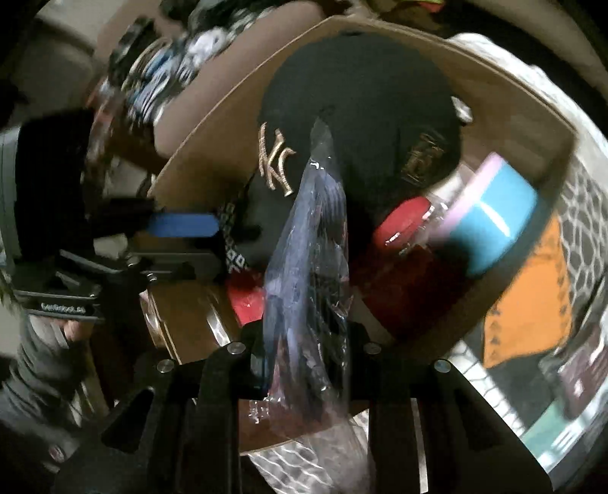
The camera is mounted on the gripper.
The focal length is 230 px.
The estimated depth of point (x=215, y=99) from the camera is 55.0 cm.
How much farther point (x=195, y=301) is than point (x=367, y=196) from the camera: 5.5 cm.
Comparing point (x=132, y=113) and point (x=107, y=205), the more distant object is point (x=132, y=113).
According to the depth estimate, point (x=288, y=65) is 13.2 cm from the camera.
